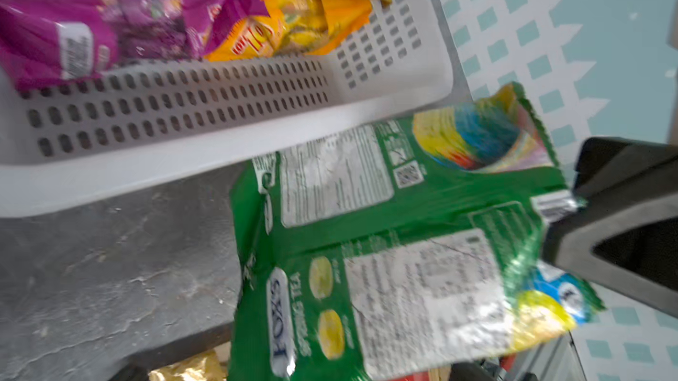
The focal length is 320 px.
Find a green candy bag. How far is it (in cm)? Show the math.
Position in the image: (390, 218)
Endpoints: (242, 285), (575, 201)
Apparent span = sqrt((575 - 242)^2 + (285 - 201)^2) = 343 px
True span ≈ 15.3 cm
Distance from the camera = focal length * true span / apparent span = 320 * 15.3 / 343 = 14.3 cm
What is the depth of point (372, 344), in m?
0.133
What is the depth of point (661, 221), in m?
0.143
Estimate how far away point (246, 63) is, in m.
0.285
